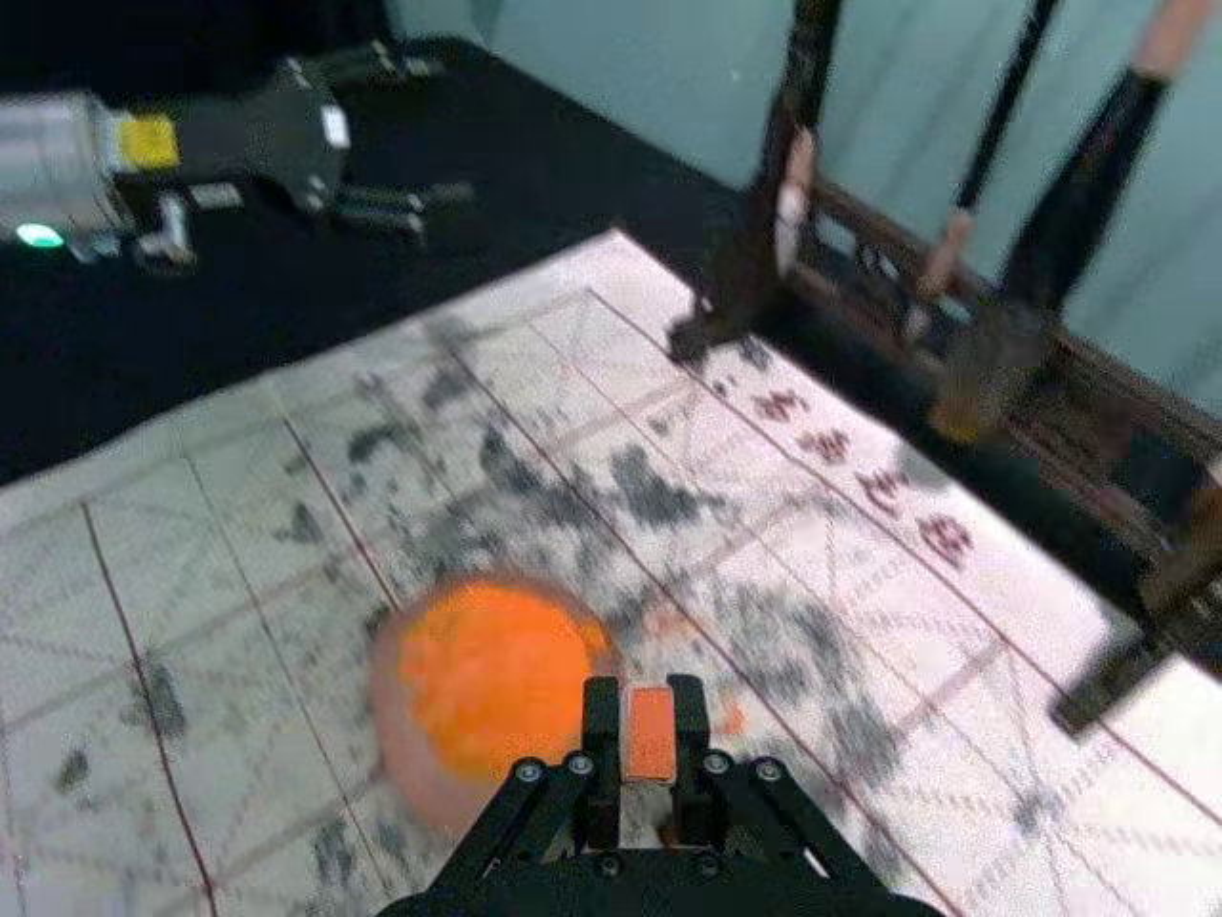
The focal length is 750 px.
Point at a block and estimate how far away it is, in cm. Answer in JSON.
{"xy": [650, 734], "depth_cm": 15.0}
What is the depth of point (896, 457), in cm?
37.0
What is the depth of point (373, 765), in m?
0.277
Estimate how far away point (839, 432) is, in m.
0.383
